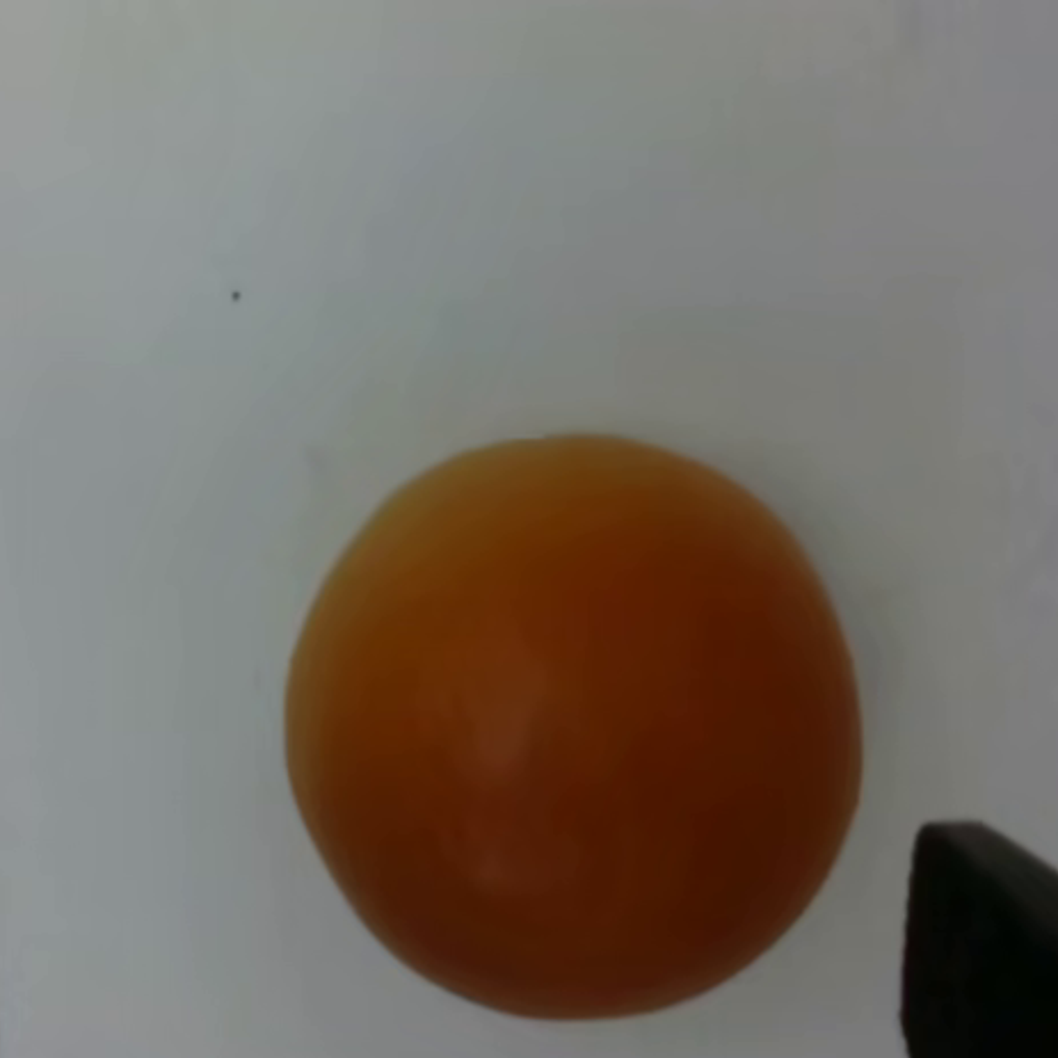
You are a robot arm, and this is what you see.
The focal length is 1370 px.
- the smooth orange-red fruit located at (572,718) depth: 13.6 centimetres
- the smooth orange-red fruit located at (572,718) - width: 6.5 centimetres
